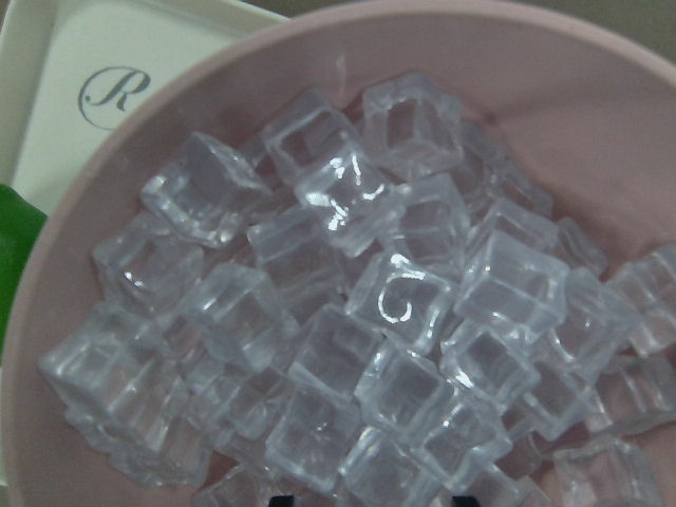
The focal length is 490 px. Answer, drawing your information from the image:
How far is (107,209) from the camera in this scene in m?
0.118

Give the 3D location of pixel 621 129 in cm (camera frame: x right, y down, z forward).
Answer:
(7.2, -3.2, 12.4)

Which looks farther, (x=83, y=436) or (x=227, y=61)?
(x=83, y=436)

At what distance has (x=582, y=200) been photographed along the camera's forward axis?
0.157 meters

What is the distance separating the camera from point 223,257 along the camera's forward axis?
0.466ft

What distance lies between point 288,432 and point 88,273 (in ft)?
0.236

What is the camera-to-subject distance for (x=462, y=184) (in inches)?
5.83

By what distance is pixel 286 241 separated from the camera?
141mm

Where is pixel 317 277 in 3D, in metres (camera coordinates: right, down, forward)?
(-0.006, 0.006, 0.142)

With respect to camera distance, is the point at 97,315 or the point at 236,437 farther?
the point at 236,437

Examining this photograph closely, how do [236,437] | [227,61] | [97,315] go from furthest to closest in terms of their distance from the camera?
1. [236,437]
2. [97,315]
3. [227,61]

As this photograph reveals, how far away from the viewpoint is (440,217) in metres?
0.143

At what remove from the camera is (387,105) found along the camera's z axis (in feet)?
0.445

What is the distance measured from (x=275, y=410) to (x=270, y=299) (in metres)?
0.034

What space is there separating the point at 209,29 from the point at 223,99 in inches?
3.78

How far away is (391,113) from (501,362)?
0.077 metres

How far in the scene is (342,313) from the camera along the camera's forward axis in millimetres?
142

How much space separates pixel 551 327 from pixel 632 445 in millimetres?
54

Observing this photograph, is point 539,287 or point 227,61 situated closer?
point 227,61

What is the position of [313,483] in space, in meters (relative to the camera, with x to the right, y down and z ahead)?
(-0.007, 0.067, 0.146)

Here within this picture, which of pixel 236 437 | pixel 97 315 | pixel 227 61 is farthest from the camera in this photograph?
pixel 236 437

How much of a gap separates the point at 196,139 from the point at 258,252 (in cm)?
3.6

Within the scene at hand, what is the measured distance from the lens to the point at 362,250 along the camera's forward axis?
140 mm
